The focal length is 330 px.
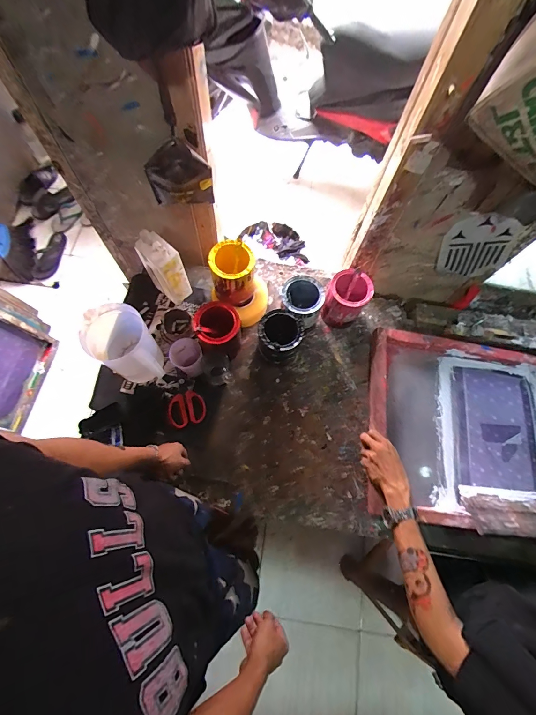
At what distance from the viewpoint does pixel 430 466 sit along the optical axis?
0.831m

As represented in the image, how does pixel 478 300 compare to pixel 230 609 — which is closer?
pixel 230 609

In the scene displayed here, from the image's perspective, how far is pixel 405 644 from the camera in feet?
3.910

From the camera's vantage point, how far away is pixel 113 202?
87.6cm

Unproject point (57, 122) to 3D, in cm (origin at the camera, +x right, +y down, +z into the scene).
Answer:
(-43.2, -48.4, 68.3)

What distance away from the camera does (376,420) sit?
82.2 centimetres

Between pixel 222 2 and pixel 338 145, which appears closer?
pixel 222 2

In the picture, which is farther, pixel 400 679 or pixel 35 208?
pixel 35 208

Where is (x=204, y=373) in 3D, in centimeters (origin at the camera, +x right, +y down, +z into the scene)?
(-16.6, 4.1, 87.4)

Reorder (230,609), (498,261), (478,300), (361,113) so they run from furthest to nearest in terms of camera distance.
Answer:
1. (361,113)
2. (478,300)
3. (498,261)
4. (230,609)

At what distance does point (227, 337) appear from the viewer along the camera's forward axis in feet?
2.545

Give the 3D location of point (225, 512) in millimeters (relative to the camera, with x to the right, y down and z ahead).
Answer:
(-102, 367, 787)

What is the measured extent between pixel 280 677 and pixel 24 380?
1.502 m

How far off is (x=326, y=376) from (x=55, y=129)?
841 millimetres

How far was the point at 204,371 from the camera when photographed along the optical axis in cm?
87.3

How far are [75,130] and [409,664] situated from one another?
189.1 centimetres

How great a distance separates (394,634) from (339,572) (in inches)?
11.06

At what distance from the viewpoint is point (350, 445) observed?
856mm

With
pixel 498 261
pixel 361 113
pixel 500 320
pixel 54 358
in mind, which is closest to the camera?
pixel 498 261

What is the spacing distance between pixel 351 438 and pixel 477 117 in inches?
26.72

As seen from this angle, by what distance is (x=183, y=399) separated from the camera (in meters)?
0.867

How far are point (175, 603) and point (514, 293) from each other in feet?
4.383

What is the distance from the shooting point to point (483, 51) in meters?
0.473
